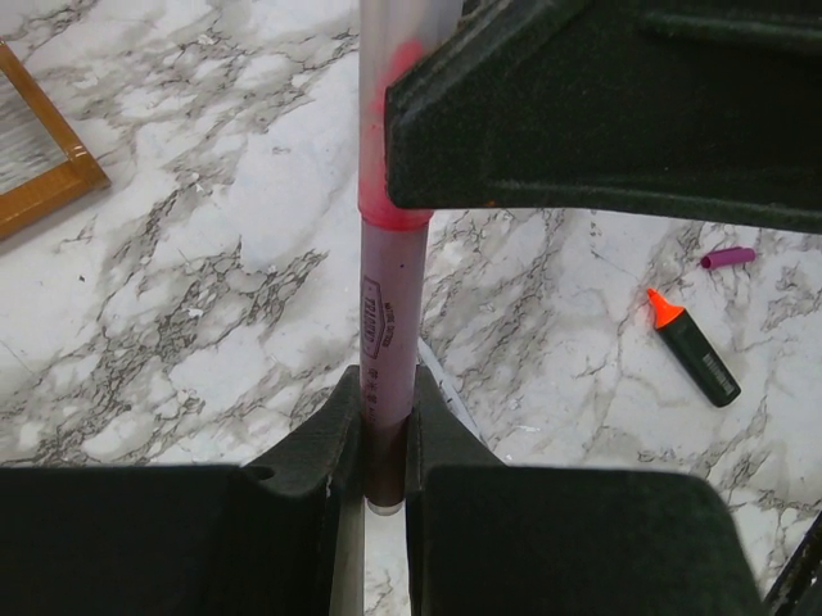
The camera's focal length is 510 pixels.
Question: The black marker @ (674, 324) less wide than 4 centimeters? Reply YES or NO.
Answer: YES

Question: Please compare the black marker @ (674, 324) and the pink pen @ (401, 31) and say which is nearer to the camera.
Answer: The pink pen sits closer.

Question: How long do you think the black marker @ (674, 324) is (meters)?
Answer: Roughly 0.098 meters at its longest.

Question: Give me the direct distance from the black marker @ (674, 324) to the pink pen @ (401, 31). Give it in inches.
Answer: Just about 13.8 inches.

